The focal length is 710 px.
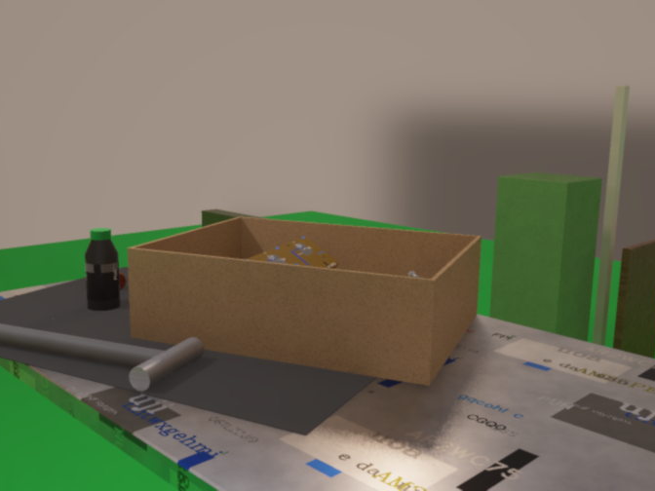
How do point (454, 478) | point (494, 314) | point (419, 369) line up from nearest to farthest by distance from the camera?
1. point (454, 478)
2. point (419, 369)
3. point (494, 314)

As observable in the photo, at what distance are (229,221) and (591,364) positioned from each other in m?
0.58

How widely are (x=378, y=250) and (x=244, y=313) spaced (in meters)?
0.31

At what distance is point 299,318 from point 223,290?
0.341 feet

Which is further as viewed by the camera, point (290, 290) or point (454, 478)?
point (290, 290)

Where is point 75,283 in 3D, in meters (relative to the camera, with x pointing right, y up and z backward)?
(-0.429, -0.066, -1.202)

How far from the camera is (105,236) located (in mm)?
1039

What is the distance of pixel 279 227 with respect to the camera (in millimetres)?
1152

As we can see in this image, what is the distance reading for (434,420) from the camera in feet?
2.30

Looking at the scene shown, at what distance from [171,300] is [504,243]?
2.14m

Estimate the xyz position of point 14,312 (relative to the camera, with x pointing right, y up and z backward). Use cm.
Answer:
(-45.9, -9.8, -103.4)

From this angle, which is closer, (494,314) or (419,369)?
(419,369)

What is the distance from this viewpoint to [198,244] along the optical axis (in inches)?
41.65

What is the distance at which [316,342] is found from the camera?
2.724ft

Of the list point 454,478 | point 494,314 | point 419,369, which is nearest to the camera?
point 454,478

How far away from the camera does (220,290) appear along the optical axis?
86.7 centimetres

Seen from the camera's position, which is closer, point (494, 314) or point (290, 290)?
point (290, 290)

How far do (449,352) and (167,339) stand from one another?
1.179 feet

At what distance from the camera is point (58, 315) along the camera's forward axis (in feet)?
3.36

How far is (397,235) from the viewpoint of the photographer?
1.08 metres

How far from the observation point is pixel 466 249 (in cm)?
93.4

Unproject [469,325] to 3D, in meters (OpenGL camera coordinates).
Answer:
(0.201, -0.114, -1.005)

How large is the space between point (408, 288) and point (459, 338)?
0.655 feet
